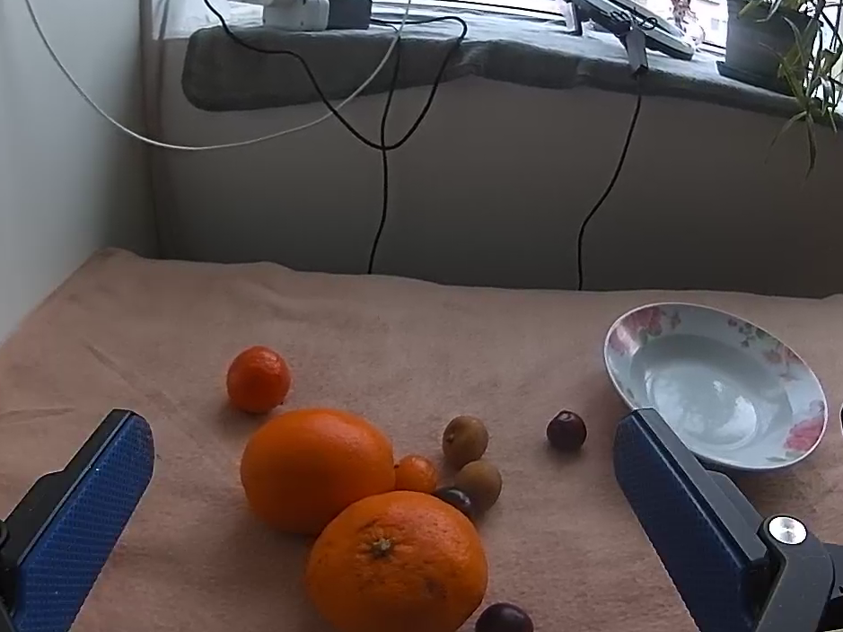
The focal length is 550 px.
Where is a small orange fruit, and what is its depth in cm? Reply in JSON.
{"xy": [257, 380], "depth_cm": 32.0}
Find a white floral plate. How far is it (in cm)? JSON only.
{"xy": [745, 404], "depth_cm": 33.3}
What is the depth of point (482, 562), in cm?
20.1
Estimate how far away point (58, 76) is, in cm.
39.1
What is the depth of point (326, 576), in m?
0.192
